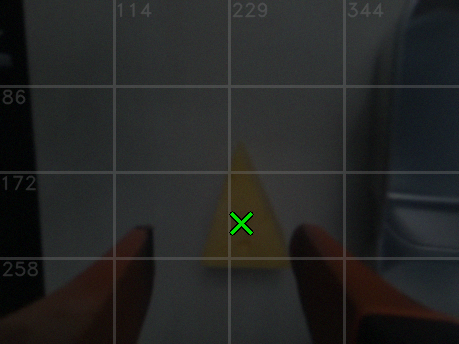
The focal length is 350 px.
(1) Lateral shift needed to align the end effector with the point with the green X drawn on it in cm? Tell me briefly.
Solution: For the point with the green X drawn on it: 0.8 cm to the right.
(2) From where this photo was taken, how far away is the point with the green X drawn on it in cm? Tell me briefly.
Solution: Somewhere near 19.4 cm.
